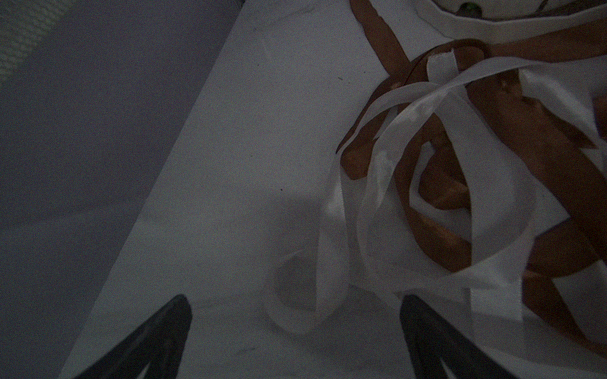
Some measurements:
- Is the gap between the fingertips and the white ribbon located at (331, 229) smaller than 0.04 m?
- no
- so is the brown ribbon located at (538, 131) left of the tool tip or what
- no
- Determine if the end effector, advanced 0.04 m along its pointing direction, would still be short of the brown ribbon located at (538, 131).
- yes
